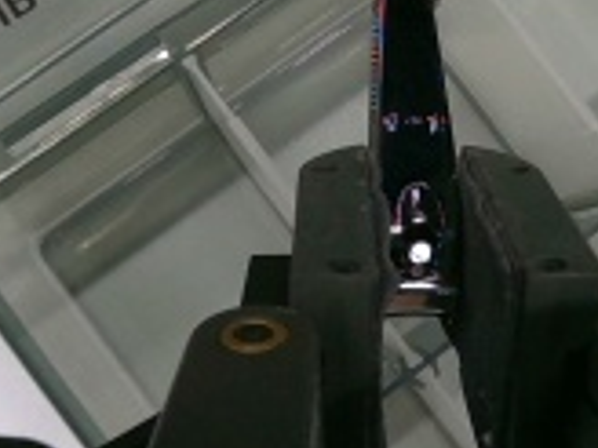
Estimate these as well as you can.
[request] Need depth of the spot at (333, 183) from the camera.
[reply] 9.8 centimeters
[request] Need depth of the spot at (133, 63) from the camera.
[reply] 13.4 centimeters
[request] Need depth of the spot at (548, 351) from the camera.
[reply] 7.8 centimeters
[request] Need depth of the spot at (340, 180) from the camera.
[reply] 9.9 centimeters
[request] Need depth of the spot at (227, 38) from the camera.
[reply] 17.1 centimeters
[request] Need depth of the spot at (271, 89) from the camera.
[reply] 17.1 centimeters
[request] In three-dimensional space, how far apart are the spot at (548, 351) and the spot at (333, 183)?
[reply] 3.4 centimeters
